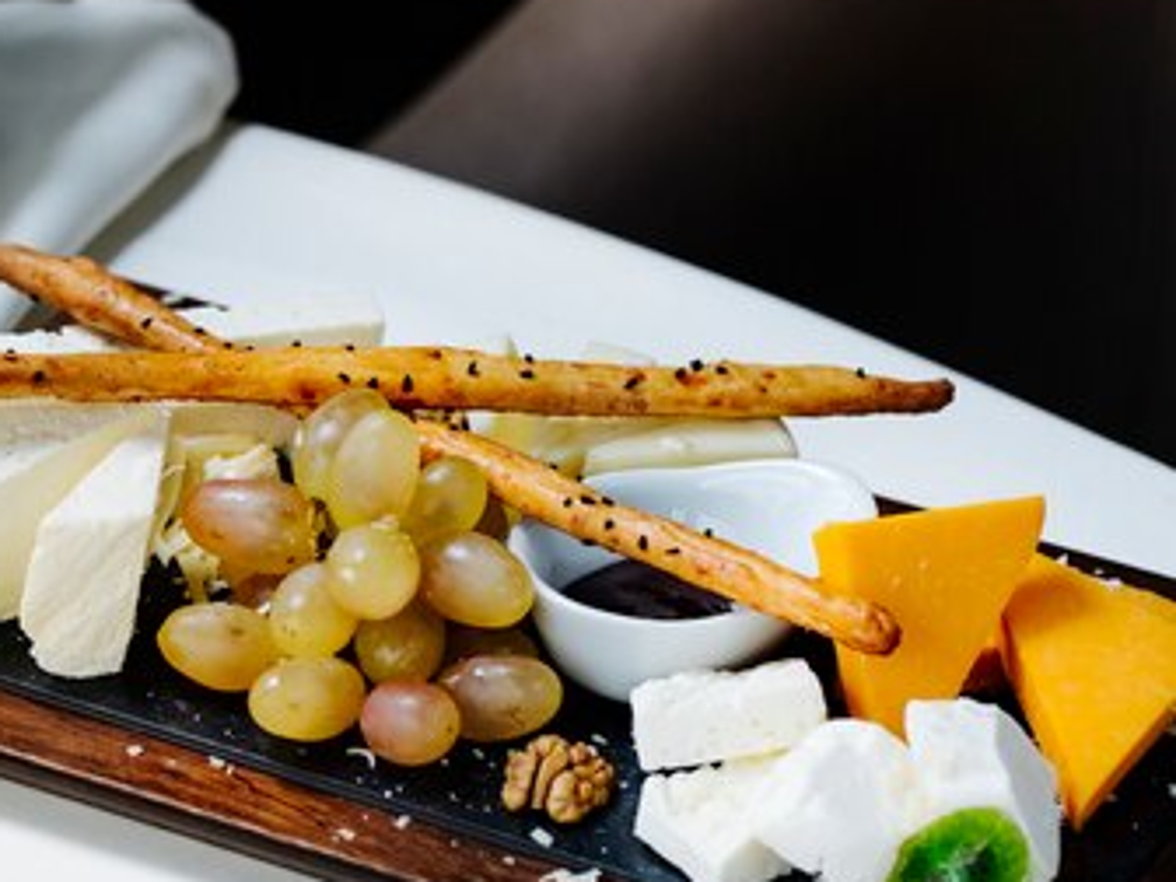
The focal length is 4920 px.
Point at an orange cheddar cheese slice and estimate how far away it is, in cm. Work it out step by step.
Pixel: (929, 593)
Edge pixels: (848, 708), (1002, 498)
Apparent size = √((1002 - 848)² + (708 - 498)²) = 260 px
Actual size ≈ 5.8 cm
Distance = focal length · actual size / apparent size = 4920 · 5.8 / 260 = 109.8 cm
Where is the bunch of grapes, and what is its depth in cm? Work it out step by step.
Pixel: (365, 596)
Edge pixels: (204, 481), (540, 726)
Apparent size = √((540 - 204)² + (726 - 481)²) = 416 px
Actual size ≈ 9.4 cm
Distance = focal length · actual size / apparent size = 4920 · 9.4 / 416 = 111.2 cm
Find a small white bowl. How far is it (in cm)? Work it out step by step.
Pixel: (701, 505)
Edge pixels: (544, 645), (855, 477)
Apparent size = √((855 - 544)² + (645 - 477)²) = 353 px
Actual size ≈ 8.3 cm
Distance = focal length · actual size / apparent size = 4920 · 8.3 / 353 = 115.7 cm
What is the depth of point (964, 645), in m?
1.106
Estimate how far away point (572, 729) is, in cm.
112.1
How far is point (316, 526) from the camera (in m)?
1.140
